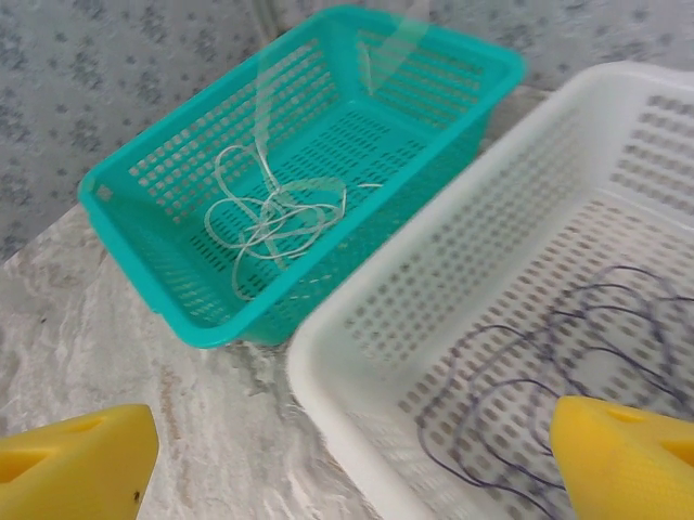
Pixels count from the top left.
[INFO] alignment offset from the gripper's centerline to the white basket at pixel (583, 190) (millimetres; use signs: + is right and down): (+207, +29)
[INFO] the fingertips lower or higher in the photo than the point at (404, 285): lower
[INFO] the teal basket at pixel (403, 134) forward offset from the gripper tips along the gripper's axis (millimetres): 425
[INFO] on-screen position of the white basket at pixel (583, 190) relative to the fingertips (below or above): above
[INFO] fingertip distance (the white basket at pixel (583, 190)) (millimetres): 357
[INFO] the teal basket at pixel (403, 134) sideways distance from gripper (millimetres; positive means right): +63
